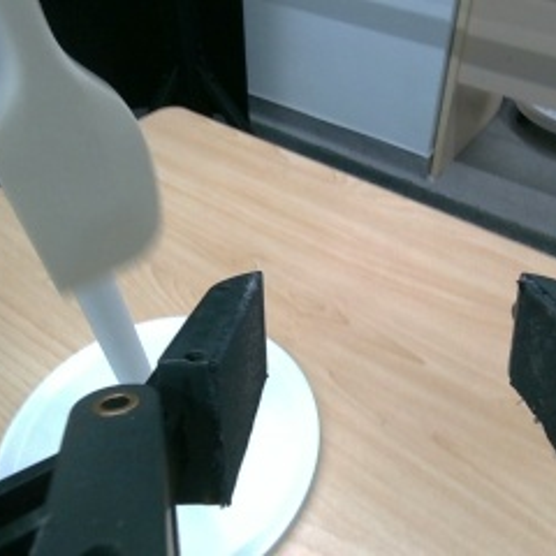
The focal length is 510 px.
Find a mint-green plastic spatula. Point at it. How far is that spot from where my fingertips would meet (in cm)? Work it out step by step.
Where the fingertips would meet: pixel (386, 307), depth ≈ 11.2 cm
Mint-green plastic spatula: pixel (66, 154), depth ≈ 18.1 cm
Ahead = object depth − fingertip depth = 18.1 − 11.2 = 6.9 cm
Right of the fingertips ≈ -11.0 cm
Down from the fingertips ≈ -5.1 cm
Straight-line distance = √(ahead² + right² + down²) = √(6.9² + (-11.0)² + (-5.1)²) = 14.0 cm
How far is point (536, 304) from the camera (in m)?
0.092
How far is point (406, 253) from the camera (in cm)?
49.2
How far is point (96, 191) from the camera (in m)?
0.195
